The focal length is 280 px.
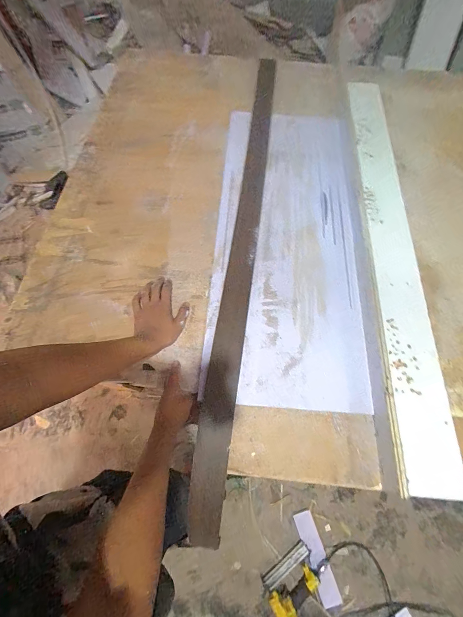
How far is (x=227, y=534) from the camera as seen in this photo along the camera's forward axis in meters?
1.12

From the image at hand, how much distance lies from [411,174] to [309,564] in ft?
4.60

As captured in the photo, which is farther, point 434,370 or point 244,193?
point 244,193

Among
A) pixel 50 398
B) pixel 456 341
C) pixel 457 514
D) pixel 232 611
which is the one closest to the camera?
pixel 50 398

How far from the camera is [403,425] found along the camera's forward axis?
52.3 centimetres

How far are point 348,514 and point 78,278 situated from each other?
1305 mm

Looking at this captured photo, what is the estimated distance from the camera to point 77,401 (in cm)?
126.4

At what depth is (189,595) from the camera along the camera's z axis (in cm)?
103.1

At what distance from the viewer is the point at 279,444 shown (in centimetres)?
53.2

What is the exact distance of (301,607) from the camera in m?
1.03

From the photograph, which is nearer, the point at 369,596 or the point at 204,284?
the point at 204,284

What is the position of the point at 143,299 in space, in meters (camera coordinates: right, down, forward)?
(-0.195, -0.019, 0.612)

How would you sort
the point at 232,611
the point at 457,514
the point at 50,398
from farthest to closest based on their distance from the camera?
the point at 457,514 → the point at 232,611 → the point at 50,398

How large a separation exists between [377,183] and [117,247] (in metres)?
0.71

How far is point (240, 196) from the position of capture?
0.76 m

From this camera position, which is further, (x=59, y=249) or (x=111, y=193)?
(x=111, y=193)

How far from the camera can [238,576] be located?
105.6cm

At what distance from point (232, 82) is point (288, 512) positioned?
5.475 ft

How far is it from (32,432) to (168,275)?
43.23 inches

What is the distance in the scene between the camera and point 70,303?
0.62 meters

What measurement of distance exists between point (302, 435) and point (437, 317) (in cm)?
41.0

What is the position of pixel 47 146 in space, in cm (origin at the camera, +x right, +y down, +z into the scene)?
(-116.6, -102.5, 175.6)

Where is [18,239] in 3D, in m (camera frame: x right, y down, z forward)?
(-1.174, -0.381, 1.529)
